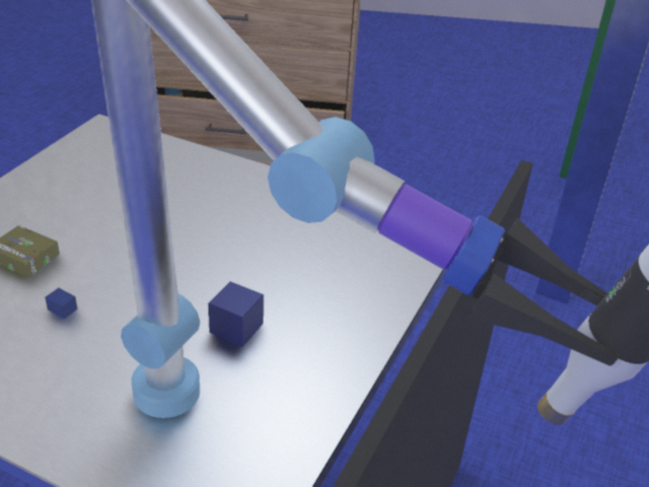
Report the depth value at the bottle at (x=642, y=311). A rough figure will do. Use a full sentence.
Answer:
The bottle at (x=642, y=311) appears at a camera distance of 65 cm.
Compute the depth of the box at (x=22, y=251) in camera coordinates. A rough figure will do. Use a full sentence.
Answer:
From the look of it, the box at (x=22, y=251) is 129 cm from the camera.
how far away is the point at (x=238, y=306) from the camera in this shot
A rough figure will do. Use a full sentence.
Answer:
The distance from the camera to the point at (x=238, y=306) is 117 cm.
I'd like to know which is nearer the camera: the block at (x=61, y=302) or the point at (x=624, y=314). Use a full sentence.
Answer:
Of the block at (x=61, y=302) and the point at (x=624, y=314), the lower depth value goes to the point at (x=624, y=314).
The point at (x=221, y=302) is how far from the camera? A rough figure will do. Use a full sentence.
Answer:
Relative to the camera, the point at (x=221, y=302) sits at a depth of 117 cm.
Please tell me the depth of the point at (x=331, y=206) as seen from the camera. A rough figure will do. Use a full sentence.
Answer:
The camera depth at the point at (x=331, y=206) is 70 cm.
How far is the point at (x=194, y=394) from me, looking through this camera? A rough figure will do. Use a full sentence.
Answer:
The distance between the camera and the point at (x=194, y=394) comes out to 108 cm.
